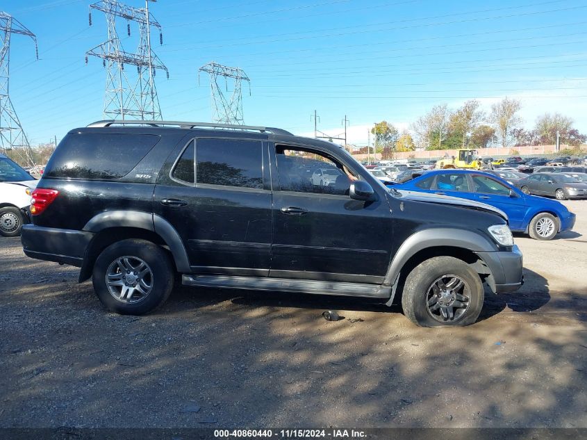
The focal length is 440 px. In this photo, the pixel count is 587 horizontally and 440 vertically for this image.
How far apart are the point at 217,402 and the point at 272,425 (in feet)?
1.61

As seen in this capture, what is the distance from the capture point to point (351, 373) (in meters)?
3.66

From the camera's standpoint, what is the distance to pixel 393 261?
452cm

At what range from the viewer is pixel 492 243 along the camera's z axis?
4.57 meters

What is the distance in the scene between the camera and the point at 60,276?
20.6 feet

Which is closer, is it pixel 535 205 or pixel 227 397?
pixel 227 397

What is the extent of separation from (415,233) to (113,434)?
10.4 feet

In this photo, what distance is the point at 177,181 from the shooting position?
15.3 ft

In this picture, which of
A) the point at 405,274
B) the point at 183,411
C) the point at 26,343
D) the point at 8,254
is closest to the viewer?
the point at 183,411

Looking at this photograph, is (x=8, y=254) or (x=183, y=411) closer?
(x=183, y=411)

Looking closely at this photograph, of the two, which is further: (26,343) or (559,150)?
(559,150)

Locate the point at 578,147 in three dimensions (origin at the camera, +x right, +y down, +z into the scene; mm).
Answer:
(48701, -12354, 75375)

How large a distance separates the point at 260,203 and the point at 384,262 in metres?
1.41

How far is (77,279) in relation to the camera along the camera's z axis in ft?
20.4

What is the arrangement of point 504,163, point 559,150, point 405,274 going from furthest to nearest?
point 559,150
point 504,163
point 405,274

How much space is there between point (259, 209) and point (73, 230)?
2019 mm

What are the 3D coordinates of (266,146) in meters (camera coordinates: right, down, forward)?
(-0.29, -0.79, 4.72)

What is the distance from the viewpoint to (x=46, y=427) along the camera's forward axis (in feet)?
9.31

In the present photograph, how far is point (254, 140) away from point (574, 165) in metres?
60.1

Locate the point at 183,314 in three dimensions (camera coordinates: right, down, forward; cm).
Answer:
(-122, 105, 489)

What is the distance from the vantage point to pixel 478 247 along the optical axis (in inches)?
178

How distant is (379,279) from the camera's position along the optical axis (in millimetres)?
4582

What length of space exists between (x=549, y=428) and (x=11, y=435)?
349cm
